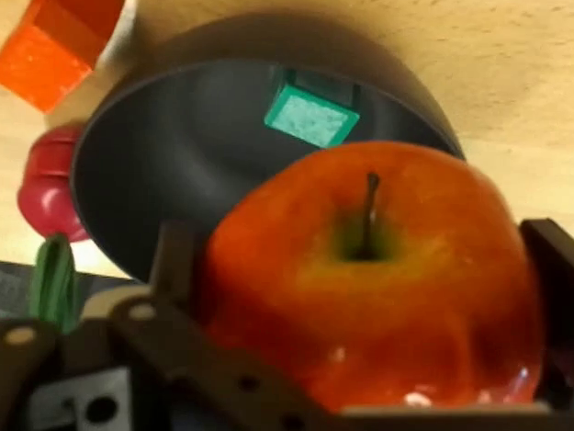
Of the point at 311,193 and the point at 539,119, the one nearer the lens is the point at 311,193.
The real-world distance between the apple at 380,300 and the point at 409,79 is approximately 15.2 cm.
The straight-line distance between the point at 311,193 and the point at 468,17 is 17.0 cm.
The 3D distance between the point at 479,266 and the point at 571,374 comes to 3.1 cm.
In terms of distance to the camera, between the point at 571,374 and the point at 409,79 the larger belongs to the point at 409,79.
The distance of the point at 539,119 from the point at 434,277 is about 21.8 cm.
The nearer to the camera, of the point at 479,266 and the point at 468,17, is the point at 479,266.
